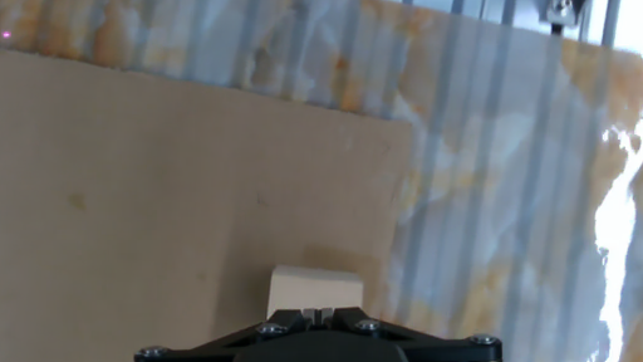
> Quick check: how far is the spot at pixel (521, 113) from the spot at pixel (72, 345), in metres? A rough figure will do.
My estimate is 0.39 metres.
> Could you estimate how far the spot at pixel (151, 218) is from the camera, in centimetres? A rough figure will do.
I'd say 44 centimetres.
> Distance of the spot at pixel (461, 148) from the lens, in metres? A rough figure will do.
I'd say 0.45 metres.
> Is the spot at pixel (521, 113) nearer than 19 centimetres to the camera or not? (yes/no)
No.
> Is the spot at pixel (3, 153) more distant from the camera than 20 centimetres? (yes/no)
Yes.
